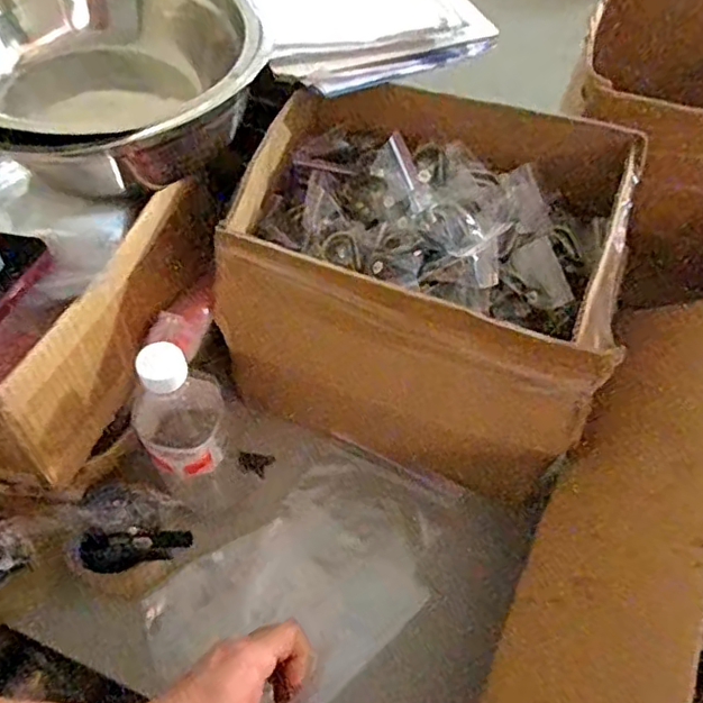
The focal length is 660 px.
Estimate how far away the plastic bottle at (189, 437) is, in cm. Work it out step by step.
Endpoints: (159, 341), (204, 512)
True size: about 14.5 cm
Size in pixels = sqrt((204 - 159)^2 + (512 - 341)^2) = 177 px
Distance = focal length * true size / size in pixels = 660 * 14.5 / 177 = 54.1 cm
